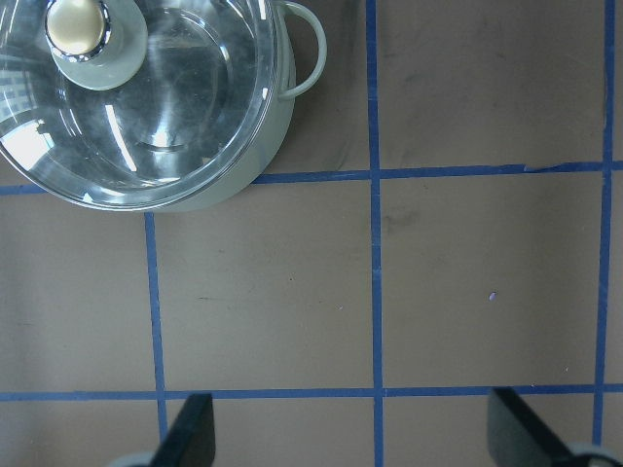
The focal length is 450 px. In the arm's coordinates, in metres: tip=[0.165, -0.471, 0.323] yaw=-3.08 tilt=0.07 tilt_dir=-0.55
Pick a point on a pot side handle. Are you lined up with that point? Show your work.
Pot side handle: at (284, 94)
Going straight down, the gripper lands at: (343, 271)
Error right in the image ~ -0.043 m
Error up in the image ~ 0.156 m
Image right, in the arm's axes = (cos(yaw), sin(yaw)) = (cos(-3.08), sin(-3.08)) = (-0.998, -0.062)
Image up, in the arm's axes = (-sin(yaw), cos(yaw)) = (0.062, -0.998)
Move = error right * image right + error up * image up = -0.043 * (-0.998, -0.062) + 0.156 * (0.062, -0.998) = (0.053, -0.153) m
Goal = tip + move = (0.165, -0.471) + (0.053, -0.153) = (0.218, -0.624) m
Distance to move = sqrt(0.053**2 + (-0.153)**2) = 0.162 m
Lined up (within 0.02 m)? 0.162 >= 0.02, so no
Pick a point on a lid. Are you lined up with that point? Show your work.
Lid: at (122, 119)
Going straight down, the gripper lands at: (343, 271)
Error right in the image ~ -0.180 m
Error up in the image ~ 0.144 m
Image right, in the arm's axes = (cos(yaw), sin(yaw)) = (cos(-3.08), sin(-3.08)) = (-0.998, -0.062)
Image up, in the arm's axes = (-sin(yaw), cos(yaw)) = (0.062, -0.998)
Move = error right * image right + error up * image up = -0.180 * (-0.998, -0.062) + 0.144 * (0.062, -0.998) = (0.189, -0.133) m
Goal = tip + move = (0.165, -0.471) + (0.189, -0.133) = (0.354, -0.604) m
Distance to move = sqrt(0.189**2 + (-0.133)**2) = 0.231 m
Lined up (within 0.02 m)? 0.231 >= 0.02, so no
